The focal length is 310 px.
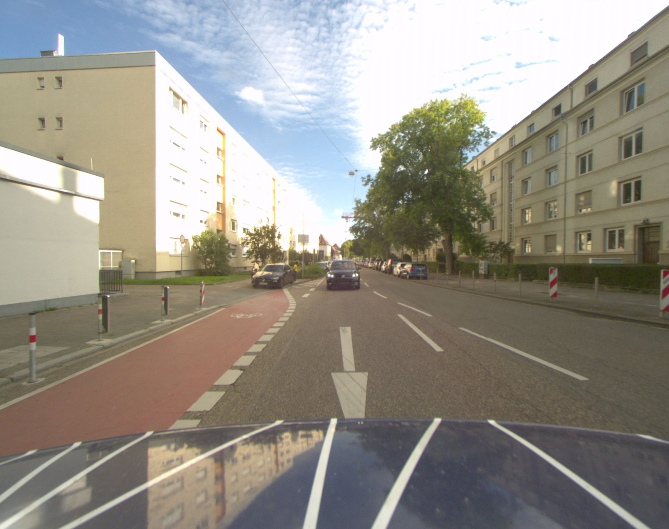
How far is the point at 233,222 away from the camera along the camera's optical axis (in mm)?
35665

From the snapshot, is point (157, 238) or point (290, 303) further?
point (157, 238)

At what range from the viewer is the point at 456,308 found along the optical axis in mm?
10677

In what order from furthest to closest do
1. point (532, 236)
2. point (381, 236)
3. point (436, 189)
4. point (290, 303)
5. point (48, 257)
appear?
point (381, 236), point (532, 236), point (436, 189), point (290, 303), point (48, 257)

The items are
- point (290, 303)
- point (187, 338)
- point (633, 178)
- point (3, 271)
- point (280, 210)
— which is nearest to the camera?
point (187, 338)

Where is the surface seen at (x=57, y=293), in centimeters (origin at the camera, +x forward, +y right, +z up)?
(911, -825, -87)

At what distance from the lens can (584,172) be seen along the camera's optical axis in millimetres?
25071

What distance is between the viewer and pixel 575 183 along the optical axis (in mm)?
24356

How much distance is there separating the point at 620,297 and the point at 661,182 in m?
11.1

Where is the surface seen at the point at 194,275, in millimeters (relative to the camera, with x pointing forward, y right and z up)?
(25968, -11878, -982)

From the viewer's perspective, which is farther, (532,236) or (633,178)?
(532,236)

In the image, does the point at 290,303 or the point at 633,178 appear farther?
the point at 633,178

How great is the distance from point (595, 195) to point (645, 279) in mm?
13209

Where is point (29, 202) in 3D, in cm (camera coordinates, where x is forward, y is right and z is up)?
(838, -832, 169)

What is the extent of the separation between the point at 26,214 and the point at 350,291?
13.3m

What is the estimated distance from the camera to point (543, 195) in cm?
2838

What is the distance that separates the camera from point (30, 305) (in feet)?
27.6

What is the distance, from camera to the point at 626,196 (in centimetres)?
2064

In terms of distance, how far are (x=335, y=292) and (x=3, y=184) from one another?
42.7 ft

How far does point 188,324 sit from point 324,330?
408 centimetres

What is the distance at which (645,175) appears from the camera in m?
18.8

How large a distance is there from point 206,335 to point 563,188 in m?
30.0

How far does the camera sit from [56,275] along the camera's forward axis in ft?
29.8
